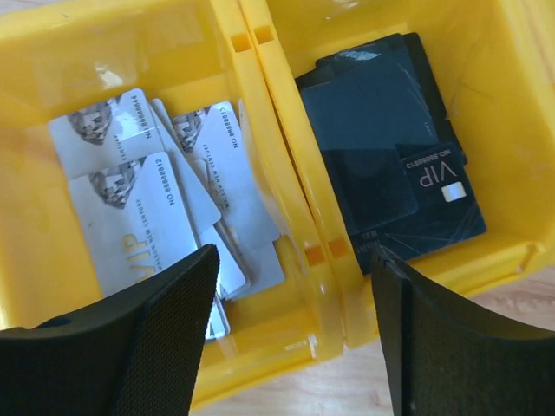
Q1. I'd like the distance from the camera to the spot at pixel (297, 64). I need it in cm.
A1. 22.3 centimeters

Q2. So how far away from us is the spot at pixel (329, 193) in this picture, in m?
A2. 0.144 meters

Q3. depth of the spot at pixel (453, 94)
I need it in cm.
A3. 20.9 centimeters

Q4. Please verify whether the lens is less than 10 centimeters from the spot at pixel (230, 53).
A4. no

